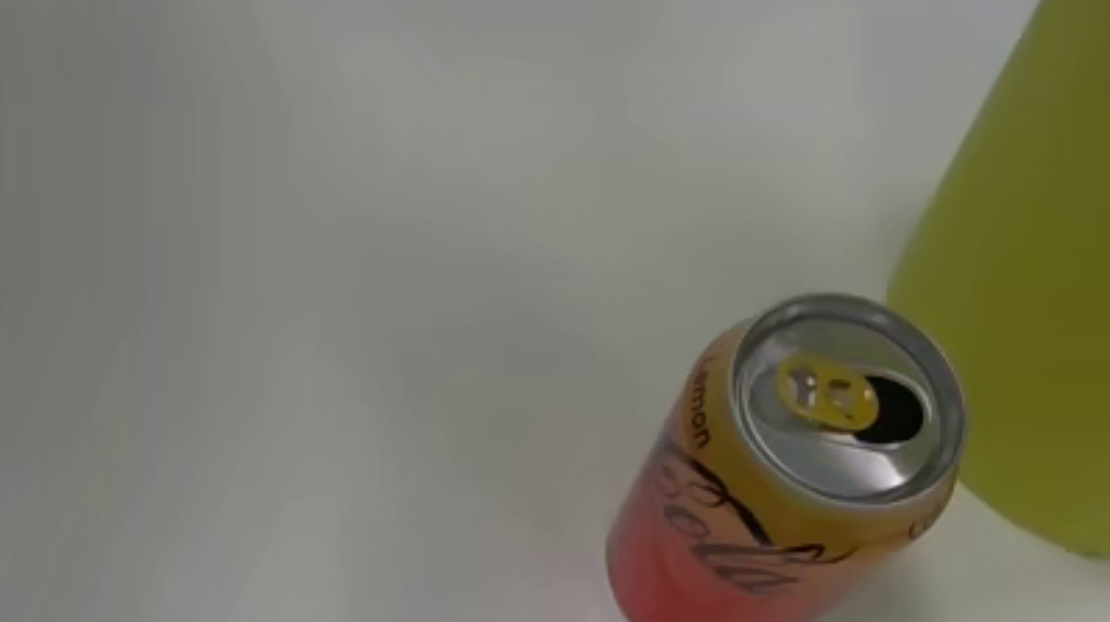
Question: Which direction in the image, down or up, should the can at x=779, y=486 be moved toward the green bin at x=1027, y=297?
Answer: Up

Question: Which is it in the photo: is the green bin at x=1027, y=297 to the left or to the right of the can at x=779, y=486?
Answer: Right

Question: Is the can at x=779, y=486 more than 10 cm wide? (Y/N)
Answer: N

